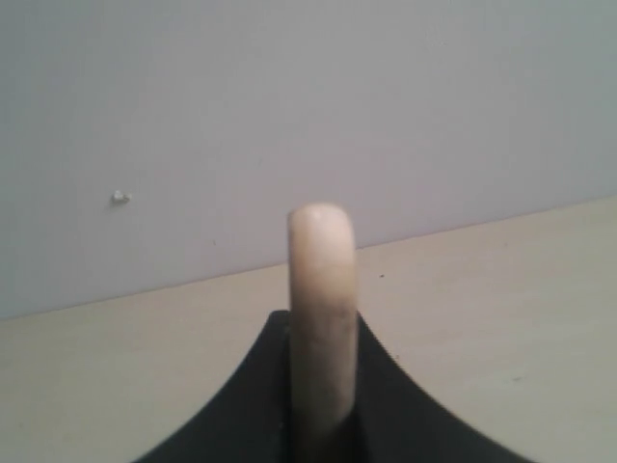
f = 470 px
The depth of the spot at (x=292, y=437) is 0.083 m.
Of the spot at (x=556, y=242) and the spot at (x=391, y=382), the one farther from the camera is the spot at (x=556, y=242).
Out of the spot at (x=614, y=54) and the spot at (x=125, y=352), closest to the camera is the spot at (x=614, y=54).
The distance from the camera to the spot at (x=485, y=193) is 0.470 m.
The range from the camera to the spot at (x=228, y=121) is 0.477 m.
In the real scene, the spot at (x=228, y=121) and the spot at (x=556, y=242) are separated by 0.326 m, point to point.
